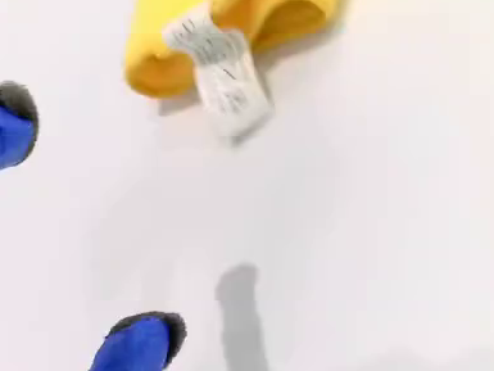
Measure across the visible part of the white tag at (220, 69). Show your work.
Real span ~ 2.2 cm
Opposite edges: (197, 83), (250, 52)
Span in the image = sqrt((250 - 197)**2 + (83 - 52)**2) = 61 px
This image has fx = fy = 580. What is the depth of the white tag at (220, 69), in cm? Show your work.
Depth = focal length * real span / span in the image = 580 * 2.2 / 61 = 20.9 cm
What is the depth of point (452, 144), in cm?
15.7
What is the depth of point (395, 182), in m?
0.17
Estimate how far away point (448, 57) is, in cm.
16.2
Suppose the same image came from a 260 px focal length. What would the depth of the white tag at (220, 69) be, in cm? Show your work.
Depth = focal length * real span / span in the image = 260 * 2.2 / 61 = 9.4 cm
